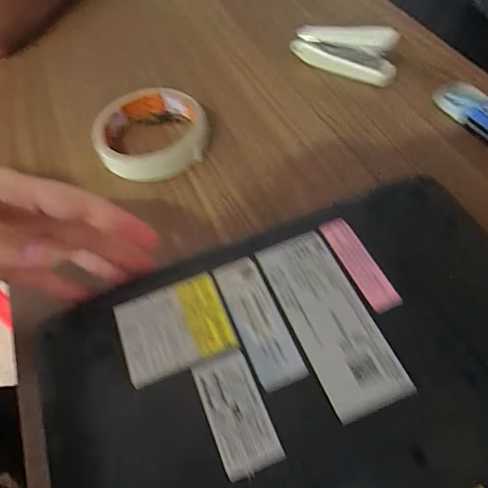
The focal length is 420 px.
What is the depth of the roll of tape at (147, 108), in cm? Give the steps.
Opposite edges: (90, 135), (208, 135)
True size ≈ 9.7 cm
Size in the image = 208 - 90 = 118 px
Distance = focal length × true size / size in the image = 420 × 9.7 / 118 = 34.5 cm
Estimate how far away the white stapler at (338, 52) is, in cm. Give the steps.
Opposite edges: (291, 51), (390, 61)
True size ≈ 8.8 cm
Size in the image = √((390 - 291)² + (61 - 51)²) = 100 px
Distance = focal length × true size / size in the image = 420 × 8.8 / 100 = 37.0 cm
